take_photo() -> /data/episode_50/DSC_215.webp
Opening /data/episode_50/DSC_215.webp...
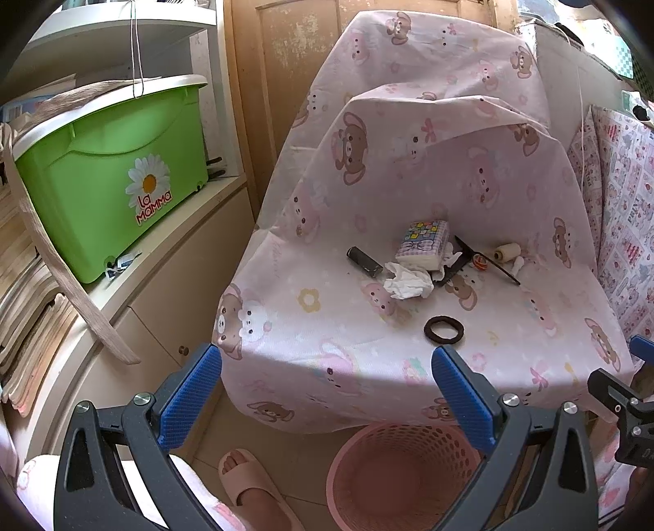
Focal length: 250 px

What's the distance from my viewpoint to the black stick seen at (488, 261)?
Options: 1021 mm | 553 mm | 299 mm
299 mm
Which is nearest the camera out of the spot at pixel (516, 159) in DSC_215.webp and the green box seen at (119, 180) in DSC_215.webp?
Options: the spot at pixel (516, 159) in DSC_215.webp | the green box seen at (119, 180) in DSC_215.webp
the spot at pixel (516, 159) in DSC_215.webp
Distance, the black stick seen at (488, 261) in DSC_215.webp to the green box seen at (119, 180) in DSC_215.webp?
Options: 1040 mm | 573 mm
573 mm
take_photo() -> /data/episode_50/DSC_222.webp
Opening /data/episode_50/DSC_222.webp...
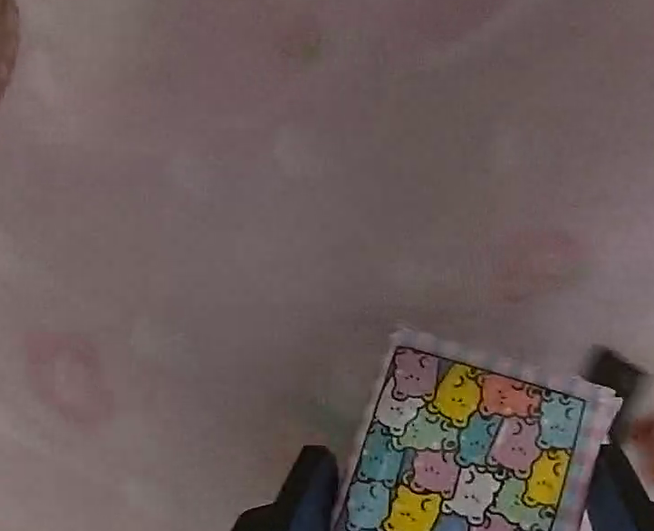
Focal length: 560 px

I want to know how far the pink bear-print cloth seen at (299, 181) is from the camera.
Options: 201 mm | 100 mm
100 mm
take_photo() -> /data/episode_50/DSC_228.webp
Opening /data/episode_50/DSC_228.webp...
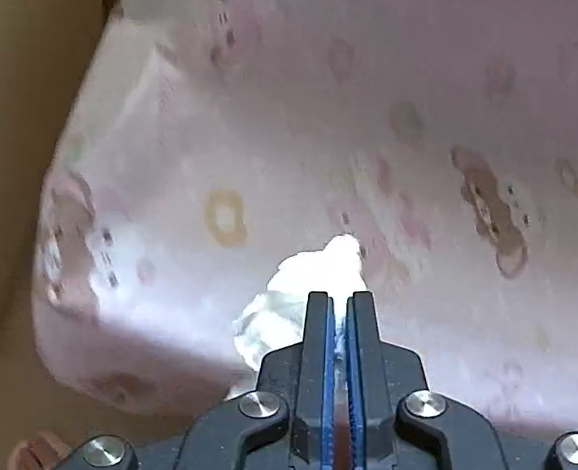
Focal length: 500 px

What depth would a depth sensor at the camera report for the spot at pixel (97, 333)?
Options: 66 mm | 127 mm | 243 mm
243 mm
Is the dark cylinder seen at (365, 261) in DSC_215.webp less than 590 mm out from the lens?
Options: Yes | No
Yes
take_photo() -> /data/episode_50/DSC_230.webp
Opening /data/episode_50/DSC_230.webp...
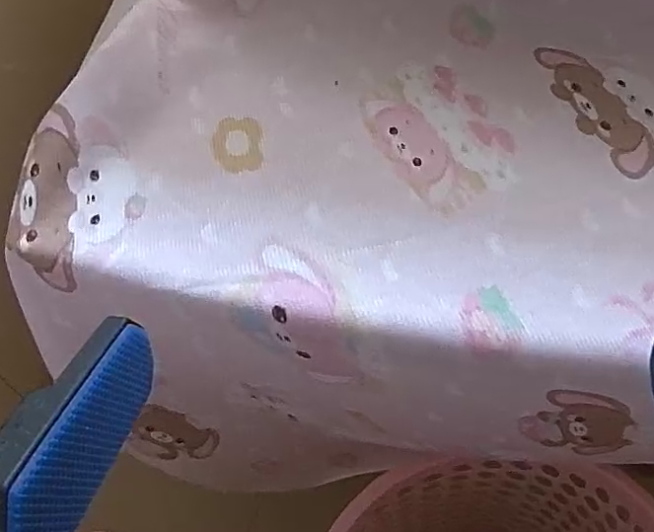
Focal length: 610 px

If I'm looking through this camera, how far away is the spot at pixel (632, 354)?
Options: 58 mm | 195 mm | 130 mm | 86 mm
195 mm
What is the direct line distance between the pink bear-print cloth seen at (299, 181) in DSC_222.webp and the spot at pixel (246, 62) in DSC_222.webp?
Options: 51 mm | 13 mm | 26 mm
26 mm
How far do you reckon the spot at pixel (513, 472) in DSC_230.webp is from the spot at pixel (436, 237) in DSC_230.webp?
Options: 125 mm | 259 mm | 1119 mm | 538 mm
259 mm
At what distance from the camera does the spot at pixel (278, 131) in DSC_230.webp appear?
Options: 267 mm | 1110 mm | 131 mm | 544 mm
267 mm
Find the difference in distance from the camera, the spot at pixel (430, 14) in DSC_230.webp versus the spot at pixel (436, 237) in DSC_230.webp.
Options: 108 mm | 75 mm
75 mm
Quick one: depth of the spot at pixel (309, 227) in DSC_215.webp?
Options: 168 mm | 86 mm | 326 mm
326 mm
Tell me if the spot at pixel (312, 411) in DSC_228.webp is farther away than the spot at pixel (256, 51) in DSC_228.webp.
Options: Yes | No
No
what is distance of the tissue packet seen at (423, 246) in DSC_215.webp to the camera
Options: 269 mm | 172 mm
269 mm
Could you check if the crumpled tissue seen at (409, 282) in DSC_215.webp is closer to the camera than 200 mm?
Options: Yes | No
No
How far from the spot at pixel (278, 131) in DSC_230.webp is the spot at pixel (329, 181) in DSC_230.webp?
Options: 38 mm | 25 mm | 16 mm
38 mm
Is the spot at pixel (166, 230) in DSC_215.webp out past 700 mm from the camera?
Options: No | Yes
No
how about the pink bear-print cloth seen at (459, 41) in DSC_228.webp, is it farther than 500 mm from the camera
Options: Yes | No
No
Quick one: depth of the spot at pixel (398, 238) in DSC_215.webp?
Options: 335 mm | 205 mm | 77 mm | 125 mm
335 mm
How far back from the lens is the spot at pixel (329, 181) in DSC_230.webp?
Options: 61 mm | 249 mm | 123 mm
249 mm
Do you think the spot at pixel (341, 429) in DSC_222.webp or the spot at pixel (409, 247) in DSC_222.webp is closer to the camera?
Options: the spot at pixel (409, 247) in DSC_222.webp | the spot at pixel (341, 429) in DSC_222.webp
the spot at pixel (409, 247) in DSC_222.webp
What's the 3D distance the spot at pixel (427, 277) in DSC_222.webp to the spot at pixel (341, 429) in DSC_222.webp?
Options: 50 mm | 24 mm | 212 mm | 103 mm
50 mm
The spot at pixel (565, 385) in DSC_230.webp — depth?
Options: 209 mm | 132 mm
209 mm
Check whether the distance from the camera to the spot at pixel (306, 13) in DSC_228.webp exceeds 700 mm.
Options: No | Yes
No
